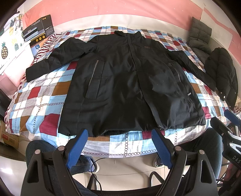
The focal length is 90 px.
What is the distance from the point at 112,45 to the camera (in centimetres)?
44.1

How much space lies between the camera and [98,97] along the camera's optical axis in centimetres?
25.8

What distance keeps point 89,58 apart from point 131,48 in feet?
0.78

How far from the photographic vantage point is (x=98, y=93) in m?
0.27

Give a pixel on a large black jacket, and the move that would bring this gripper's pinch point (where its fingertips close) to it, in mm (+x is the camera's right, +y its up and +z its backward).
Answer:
(128, 84), offset (29, 95, -157)

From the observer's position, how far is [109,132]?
0.736 ft

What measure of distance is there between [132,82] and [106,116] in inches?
5.54

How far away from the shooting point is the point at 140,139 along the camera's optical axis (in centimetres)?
22.4

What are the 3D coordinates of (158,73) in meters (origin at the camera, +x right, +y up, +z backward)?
(0.141, 0.109, -0.304)

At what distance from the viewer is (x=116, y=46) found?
1.417 feet

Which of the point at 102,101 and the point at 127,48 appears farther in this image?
the point at 127,48

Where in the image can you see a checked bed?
[37,98]

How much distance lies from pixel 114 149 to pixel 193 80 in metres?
0.53

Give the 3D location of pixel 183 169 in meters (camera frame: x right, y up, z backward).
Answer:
(0.048, -0.050, -0.043)

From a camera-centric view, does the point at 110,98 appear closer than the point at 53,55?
Yes

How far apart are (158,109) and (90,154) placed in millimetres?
219

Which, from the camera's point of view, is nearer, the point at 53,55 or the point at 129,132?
the point at 129,132

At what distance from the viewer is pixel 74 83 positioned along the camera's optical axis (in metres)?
0.27

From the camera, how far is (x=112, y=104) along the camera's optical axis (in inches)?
10.08
